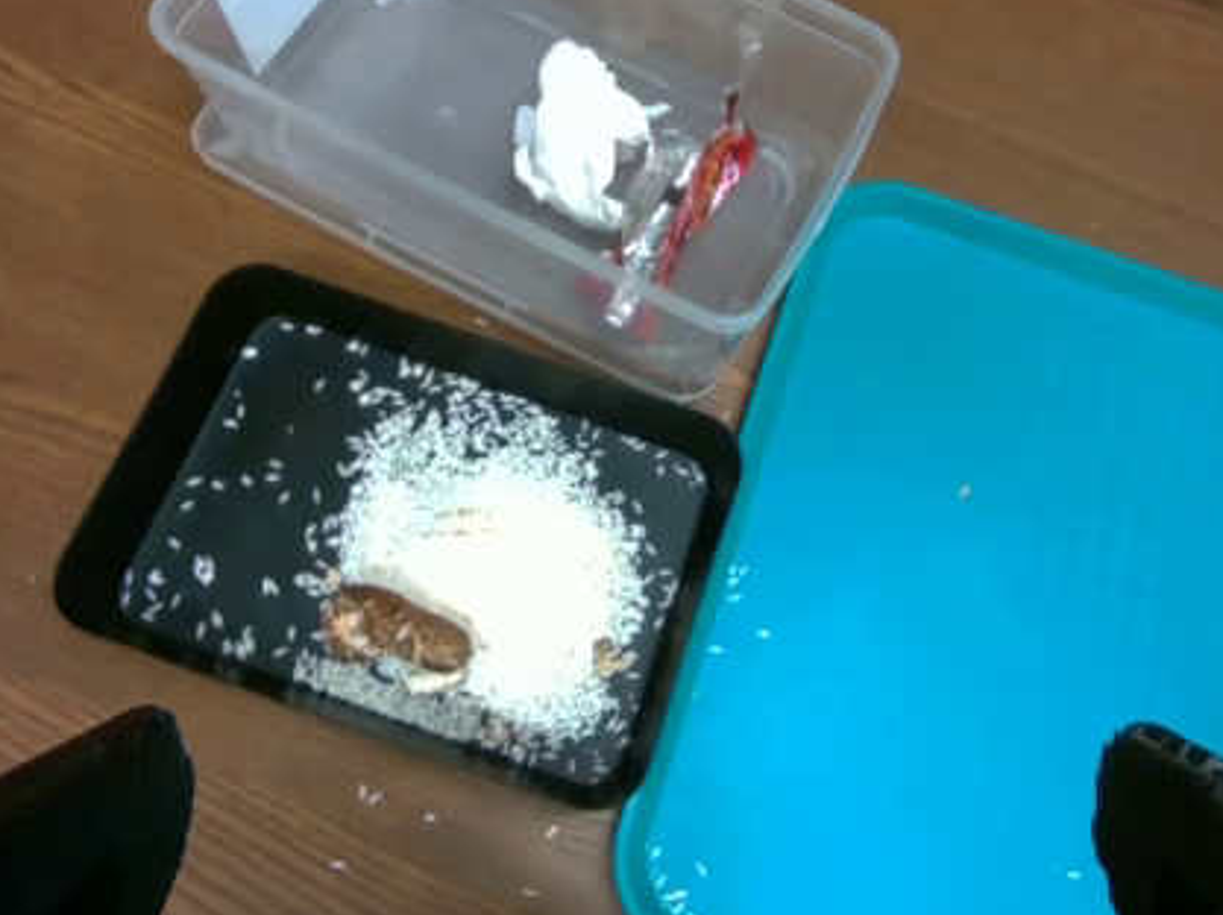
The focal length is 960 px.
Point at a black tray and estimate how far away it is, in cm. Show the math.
Position in the image: (297, 412)
Edges: (130, 437), (686, 625)
Size in the image = √((686 − 130)² + (625 − 437)²) = 587 px
True size ≈ 27.8 cm
Distance = focal length × true size ÷ size in the image = 960 × 27.8 ÷ 587 = 45.5 cm
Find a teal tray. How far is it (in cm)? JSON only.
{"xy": [1027, 535], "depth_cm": 48.6}
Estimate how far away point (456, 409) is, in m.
0.476
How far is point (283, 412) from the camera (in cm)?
46.7
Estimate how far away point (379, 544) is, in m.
0.451
